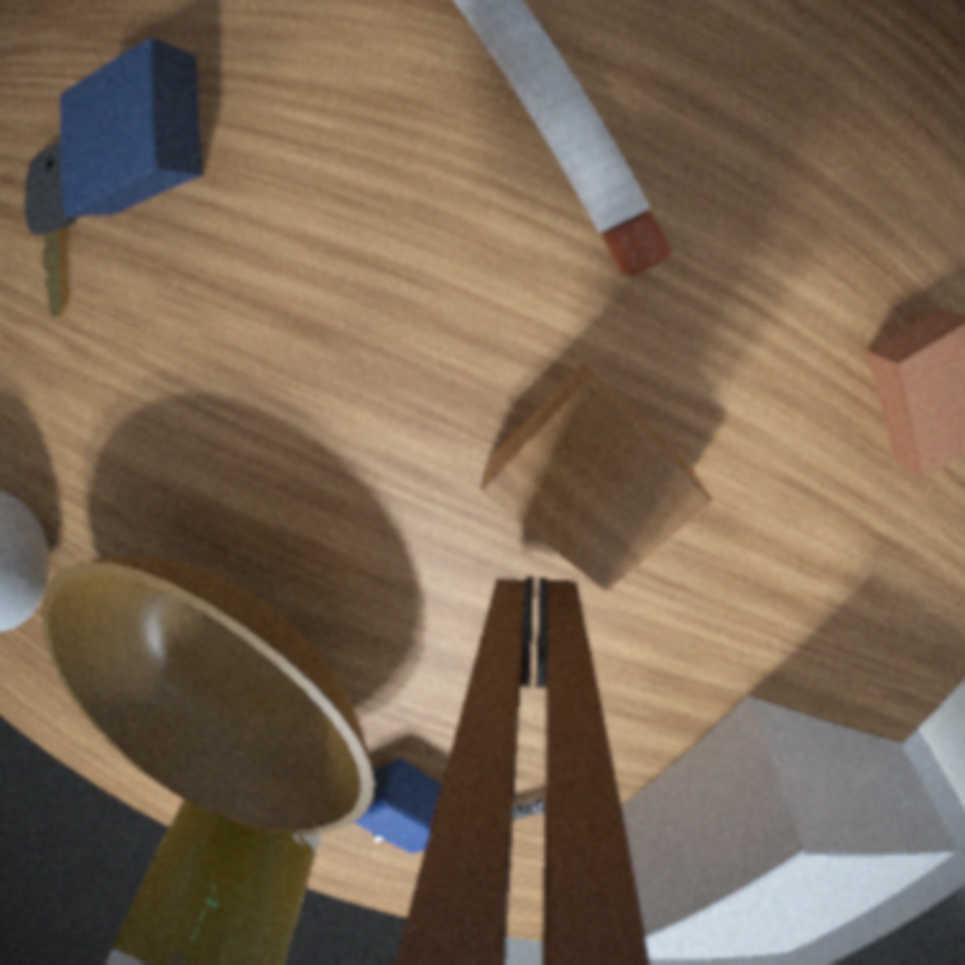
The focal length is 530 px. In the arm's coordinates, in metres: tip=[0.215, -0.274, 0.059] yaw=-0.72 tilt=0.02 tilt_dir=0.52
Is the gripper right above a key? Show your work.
Key: at (49, 223)
Spot straight below the gripper: (536, 568)
Error right in the image ≈ -0.122 m
Error up in the image ≈ 0.090 m
Image right, in the arm's axes = (cos(yaw), sin(yaw)) = (cos(-0.72), sin(-0.72)) = (0.752, -0.659)
Image up, in the arm's axes = (-sin(yaw), cos(yaw)) = (0.659, 0.752)
Move = error right · image right + error up · image up = -0.122 · (0.752, -0.659) + 0.090 · (0.659, 0.752) = (-0.032, 0.148) m
Target = tip + move = (0.215, -0.274) + (-0.032, 0.148) = (0.183, -0.126) m
Distance to move = √((-0.032)² + 0.148²) = 0.151 m
Lined up (within 0.02 m)? 0.151 ≥ 0.02, so no
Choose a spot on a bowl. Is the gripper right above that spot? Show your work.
Bowl: at (208, 693)
Spot straight below the gripper: (536, 568)
Error right in the image ≈ -0.104 m
Error up in the image ≈ -0.054 m
Image right, in the arm's axes = (cos(yaw), sin(yaw)) = (cos(-0.72), sin(-0.72)) = (0.752, -0.659)
Image up, in the arm's axes = (-sin(yaw), cos(yaw)) = (0.659, 0.752)
Move = error right · image right + error up · image up = -0.104 · (0.752, -0.659) + (-0.054) · (0.659, 0.752) = (-0.114, 0.028) m
Target = tip + move = (0.215, -0.274) + (-0.114, 0.028) = (0.101, -0.246) m
Distance to move = √((-0.114)² + 0.028²) = 0.117 m
Lined up (within 0.02 m)? 0.117 ≥ 0.02, so no
